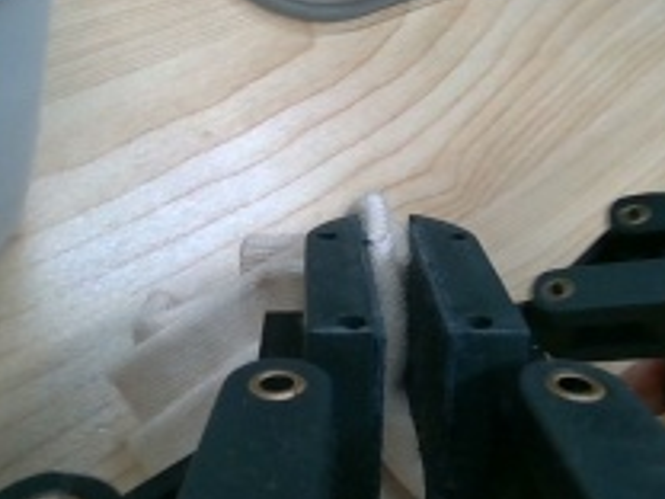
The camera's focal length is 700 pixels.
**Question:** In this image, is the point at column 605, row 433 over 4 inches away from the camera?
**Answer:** no

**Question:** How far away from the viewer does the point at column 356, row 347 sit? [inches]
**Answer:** roughly 3.1 inches

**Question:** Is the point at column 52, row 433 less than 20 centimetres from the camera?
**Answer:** yes

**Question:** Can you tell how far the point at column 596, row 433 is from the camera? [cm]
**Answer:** roughly 6.4 centimetres

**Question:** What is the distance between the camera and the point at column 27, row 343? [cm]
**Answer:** roughly 13.7 centimetres

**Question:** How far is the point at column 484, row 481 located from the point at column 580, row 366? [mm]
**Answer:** roughly 18 millimetres

